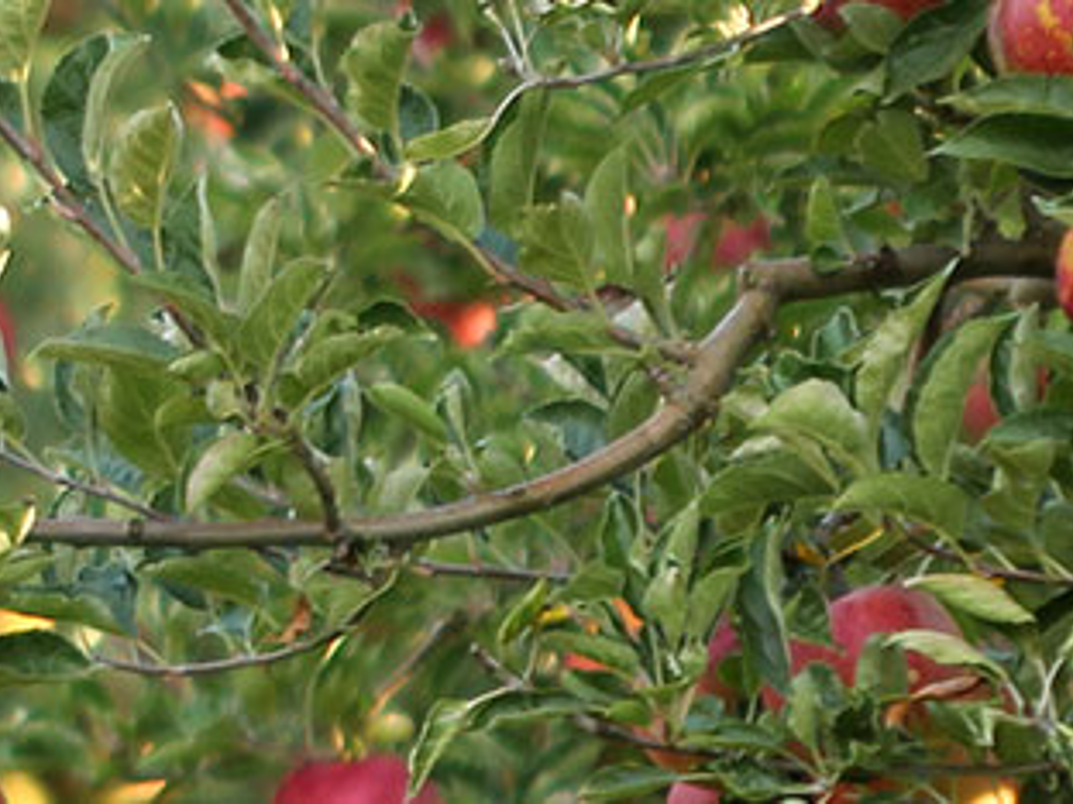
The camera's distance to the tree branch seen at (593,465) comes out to 2.13 m.
